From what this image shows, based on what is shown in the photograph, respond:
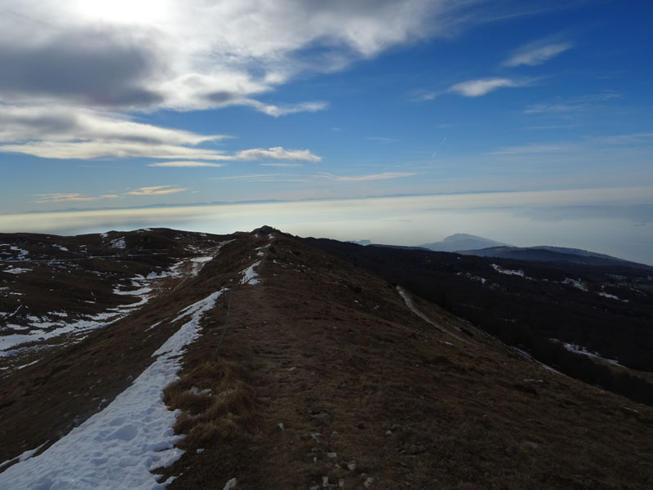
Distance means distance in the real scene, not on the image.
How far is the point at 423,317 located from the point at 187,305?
97.3ft

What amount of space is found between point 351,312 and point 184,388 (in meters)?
16.9

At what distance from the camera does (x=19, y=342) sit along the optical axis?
4747 cm

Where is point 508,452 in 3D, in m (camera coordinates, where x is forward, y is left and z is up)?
(9.07, -4.98, -5.67)

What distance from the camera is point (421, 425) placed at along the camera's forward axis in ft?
32.7

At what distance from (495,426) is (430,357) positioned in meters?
8.56

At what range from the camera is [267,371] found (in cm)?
1383

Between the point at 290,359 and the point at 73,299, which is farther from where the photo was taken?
the point at 73,299

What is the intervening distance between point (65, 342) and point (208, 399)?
49392 millimetres

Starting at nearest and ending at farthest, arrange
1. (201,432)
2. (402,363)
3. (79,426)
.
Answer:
(201,432) < (79,426) < (402,363)

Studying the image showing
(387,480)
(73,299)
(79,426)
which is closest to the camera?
(387,480)

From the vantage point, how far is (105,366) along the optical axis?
19.6m

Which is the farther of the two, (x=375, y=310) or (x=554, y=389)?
(x=375, y=310)

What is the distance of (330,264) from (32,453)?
42.8m

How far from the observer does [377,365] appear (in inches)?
606

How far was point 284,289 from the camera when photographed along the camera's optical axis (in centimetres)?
2953

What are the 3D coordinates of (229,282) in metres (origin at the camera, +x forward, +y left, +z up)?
(33.16, 9.69, -3.80)

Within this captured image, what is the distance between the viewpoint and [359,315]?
2681 cm

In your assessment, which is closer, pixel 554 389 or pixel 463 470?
pixel 463 470

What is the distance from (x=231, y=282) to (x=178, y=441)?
25.0 m

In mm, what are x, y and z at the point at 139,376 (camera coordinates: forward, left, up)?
(14734, 8307, -5871)

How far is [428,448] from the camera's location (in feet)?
28.7

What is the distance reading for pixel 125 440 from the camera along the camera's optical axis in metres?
9.51
